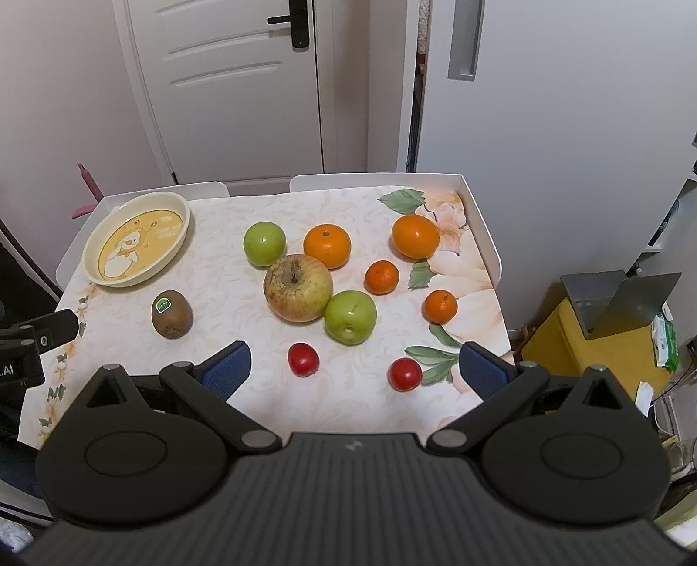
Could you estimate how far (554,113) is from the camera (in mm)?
454

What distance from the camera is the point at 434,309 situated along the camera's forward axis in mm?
339

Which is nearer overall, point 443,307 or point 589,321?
point 443,307

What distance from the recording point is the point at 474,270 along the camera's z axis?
0.397m

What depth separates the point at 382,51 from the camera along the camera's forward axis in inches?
24.27

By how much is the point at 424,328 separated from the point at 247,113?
1.218m

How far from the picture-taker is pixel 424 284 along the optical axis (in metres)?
0.388

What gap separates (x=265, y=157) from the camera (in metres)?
1.356

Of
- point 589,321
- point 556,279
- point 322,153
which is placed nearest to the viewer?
point 589,321

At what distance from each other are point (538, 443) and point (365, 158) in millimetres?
1444

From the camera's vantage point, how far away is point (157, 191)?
1.536 ft

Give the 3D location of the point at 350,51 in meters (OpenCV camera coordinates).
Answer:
(-0.010, -0.828, 1.009)

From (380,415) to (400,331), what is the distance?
0.318 feet

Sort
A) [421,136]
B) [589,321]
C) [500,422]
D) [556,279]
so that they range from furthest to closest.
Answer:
[556,279]
[589,321]
[421,136]
[500,422]

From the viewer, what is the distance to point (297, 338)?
0.340m

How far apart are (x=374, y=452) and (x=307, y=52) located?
1.293m

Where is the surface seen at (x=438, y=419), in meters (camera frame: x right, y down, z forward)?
(0.082, 0.143, 0.282)

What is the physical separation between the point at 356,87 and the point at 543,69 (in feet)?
2.907

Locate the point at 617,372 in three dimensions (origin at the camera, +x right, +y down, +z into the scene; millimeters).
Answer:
(690, 261, 603)

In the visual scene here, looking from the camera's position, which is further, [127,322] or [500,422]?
[127,322]

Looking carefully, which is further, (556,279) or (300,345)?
(556,279)

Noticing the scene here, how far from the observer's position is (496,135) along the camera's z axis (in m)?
0.500

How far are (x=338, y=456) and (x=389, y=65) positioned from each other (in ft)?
2.208
